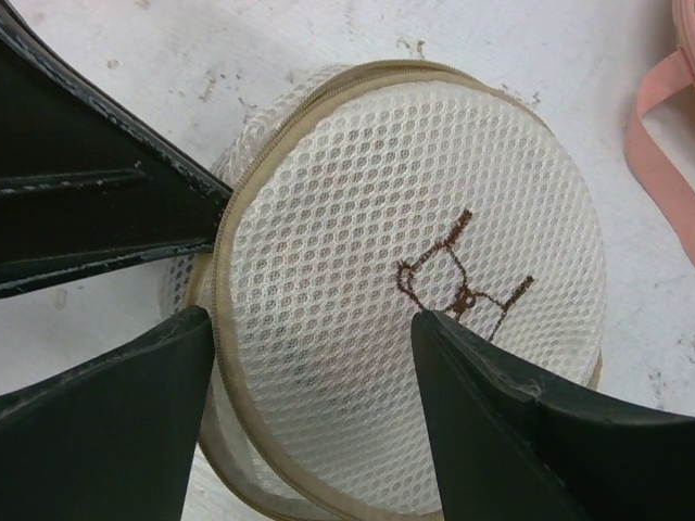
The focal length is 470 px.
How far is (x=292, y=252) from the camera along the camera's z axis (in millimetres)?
132

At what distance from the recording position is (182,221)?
0.430 ft

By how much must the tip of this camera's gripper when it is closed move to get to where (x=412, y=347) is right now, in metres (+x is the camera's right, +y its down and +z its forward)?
(0.032, 0.010, 0.003)

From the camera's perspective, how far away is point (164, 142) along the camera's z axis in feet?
0.414

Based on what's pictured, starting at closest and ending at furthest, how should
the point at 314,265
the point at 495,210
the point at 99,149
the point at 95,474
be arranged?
1. the point at 95,474
2. the point at 99,149
3. the point at 314,265
4. the point at 495,210

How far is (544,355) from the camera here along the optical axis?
18.0cm

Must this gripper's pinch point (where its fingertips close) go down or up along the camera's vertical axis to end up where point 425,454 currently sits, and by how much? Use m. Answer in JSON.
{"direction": "down", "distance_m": 0.047}

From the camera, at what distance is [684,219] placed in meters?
0.285

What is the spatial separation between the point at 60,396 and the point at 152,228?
6.3 cm

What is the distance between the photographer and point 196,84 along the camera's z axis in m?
0.281

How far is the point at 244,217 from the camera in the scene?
125mm

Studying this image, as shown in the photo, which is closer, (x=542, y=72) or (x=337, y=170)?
(x=337, y=170)

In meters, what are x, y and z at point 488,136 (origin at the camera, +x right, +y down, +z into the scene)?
(0.045, -0.040, 0.154)

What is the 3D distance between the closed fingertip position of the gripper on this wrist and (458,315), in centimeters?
5.0

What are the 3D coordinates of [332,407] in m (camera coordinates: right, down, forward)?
(-0.005, 0.045, 0.144)

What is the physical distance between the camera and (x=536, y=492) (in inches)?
2.67

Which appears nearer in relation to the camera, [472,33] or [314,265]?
[314,265]

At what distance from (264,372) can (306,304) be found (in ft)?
0.075

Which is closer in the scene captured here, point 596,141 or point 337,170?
point 337,170

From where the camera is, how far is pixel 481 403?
9.0 cm

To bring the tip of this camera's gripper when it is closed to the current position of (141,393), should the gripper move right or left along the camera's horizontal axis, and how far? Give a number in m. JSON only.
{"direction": "left", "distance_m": 0.028}

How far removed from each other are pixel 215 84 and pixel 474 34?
16.8cm

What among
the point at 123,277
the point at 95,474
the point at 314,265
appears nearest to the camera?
the point at 95,474

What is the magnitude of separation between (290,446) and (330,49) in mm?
244

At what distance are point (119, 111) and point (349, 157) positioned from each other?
0.202 feet

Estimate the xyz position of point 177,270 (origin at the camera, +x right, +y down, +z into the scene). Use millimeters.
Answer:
(-93, 6, 254)
